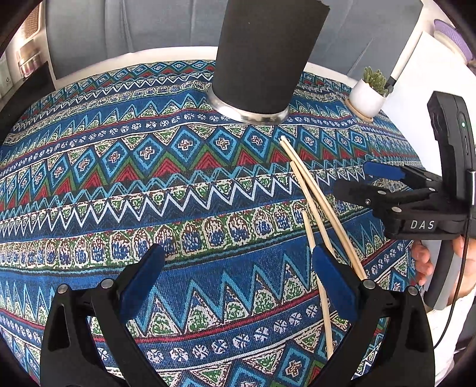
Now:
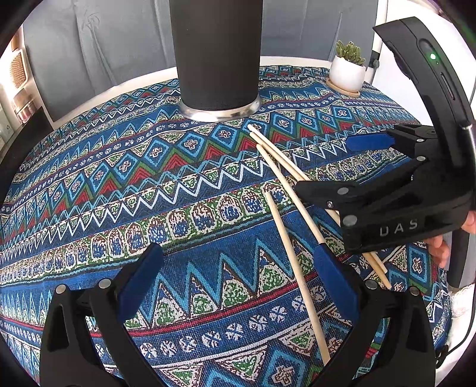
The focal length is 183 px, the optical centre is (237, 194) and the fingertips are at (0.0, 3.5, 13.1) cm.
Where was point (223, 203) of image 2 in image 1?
[258, 217]
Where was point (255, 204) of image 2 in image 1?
[284, 221]
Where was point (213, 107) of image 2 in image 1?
[245, 107]
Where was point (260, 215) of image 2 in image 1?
[288, 232]
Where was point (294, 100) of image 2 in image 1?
[317, 116]
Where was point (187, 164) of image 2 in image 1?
[221, 167]
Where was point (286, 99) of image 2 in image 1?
[311, 113]
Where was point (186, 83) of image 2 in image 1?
[225, 73]
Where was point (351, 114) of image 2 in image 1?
[365, 142]
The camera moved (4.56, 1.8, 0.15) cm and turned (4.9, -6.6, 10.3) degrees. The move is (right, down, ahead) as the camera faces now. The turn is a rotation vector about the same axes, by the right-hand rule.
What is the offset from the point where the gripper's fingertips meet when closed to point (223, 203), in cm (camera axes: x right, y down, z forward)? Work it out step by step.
Match in image 1: (258, 217)
Lens distortion: small
With the camera's turn undone = (258, 217) rotated by (-4.9, 6.6, -10.3) degrees = (285, 227)
Shift in x = 285 − 223 = 62 px
Pixels from centre = 285 − 237 = 48 px
Depth = (focal length × move right − pixels from centre × move ahead) / shift = (183 × 4.56 − 48 × 0.15) / 62 = (834.48 − 7.2) / 62 = 827.28 / 62 = 13.3 cm
Right of the camera = (x − centre x) × depth / focal length = (223 − 237) × 13.3 / 183 = -1.0 cm
Down from the camera = (y − centre y) × depth / focal length = (203 − 194) × 13.3 / 183 = 0.7 cm
From the fingertips = (right, down, depth) − fingertips = (-1.0, 0.7, 13.3) − (0.0, 3.5, 13.1) = (-1.0, -2.8, 0.2) cm
Between the fingers? no
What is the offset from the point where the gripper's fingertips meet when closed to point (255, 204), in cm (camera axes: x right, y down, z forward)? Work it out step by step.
Match in image 1: (284, 221)
Lens distortion: small
With the camera's turn undone = (284, 221) rotated by (-4.9, 6.6, -10.3) degrees = (314, 227)
Shift in x = 314 − 255 = 59 px
Pixels from centre = 314 − 237 = 77 px
Depth = (focal length × move right − pixels from centre × move ahead) / shift = (183 × 4.56 − 77 × 0.15) / 59 = (834.48 − 11.55) / 59 = 822.93 / 59 = 13.9 cm
Right of the camera = (x − centre x) × depth / focal length = (255 − 237) × 13.9 / 183 = 1.4 cm
Down from the camera = (y − centre y) × depth / focal length = (204 − 194) × 13.9 / 183 = 0.8 cm
From the fingertips = (right, down, depth) − fingertips = (1.4, 0.8, 13.9) − (0.0, 3.5, 13.1) = (1.4, -2.7, 0.8) cm
Between the fingers? no
